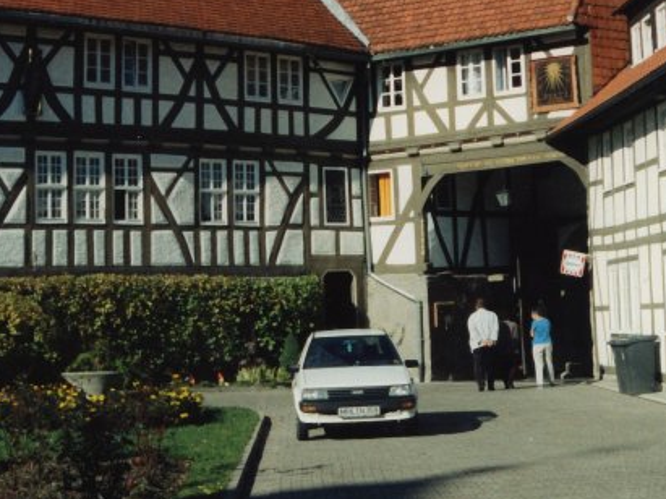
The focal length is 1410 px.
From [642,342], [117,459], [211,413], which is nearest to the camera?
[117,459]

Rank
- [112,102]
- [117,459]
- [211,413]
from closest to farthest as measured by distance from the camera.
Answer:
[117,459] → [211,413] → [112,102]

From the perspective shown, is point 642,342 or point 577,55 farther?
point 577,55

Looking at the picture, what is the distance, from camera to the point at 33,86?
29861 mm

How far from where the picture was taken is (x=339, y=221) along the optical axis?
113 ft

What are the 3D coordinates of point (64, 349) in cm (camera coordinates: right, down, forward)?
(-517, 192, 2782)

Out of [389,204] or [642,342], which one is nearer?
[642,342]

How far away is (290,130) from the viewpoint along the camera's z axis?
111 feet

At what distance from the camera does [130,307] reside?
2965 cm

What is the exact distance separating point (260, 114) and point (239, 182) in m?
1.75

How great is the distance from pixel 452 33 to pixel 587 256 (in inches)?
251

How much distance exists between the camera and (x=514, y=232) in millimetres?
36509

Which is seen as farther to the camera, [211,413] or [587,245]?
[587,245]

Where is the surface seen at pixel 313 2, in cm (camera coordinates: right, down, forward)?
(-48, -626, 3597)

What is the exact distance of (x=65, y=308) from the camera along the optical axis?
28793mm

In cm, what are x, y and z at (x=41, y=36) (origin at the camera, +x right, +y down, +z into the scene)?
(-605, -444, 3010)

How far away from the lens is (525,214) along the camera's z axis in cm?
3667

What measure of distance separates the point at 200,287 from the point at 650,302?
978 cm

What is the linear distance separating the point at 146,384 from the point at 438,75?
14409mm

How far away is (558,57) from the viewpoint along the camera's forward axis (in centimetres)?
3202

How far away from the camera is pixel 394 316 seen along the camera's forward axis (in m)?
34.0

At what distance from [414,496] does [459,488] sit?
62 centimetres

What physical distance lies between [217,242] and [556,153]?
795cm
